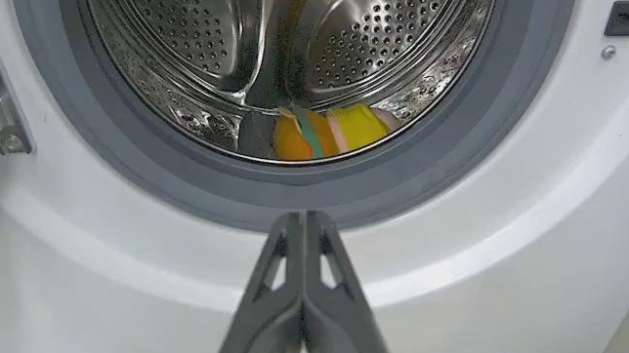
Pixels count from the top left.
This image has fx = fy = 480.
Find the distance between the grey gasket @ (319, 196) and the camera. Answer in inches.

Looks like 16.0 inches.

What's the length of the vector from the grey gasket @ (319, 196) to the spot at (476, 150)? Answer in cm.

Looks like 13.1 centimeters.

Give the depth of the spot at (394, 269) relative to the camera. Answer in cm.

Looks like 42.6 centimeters.

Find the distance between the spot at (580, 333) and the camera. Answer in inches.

Roughly 18.5 inches from the viewpoint.

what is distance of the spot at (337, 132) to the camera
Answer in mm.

586 millimeters.

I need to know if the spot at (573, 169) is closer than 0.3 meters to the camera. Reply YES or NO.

NO

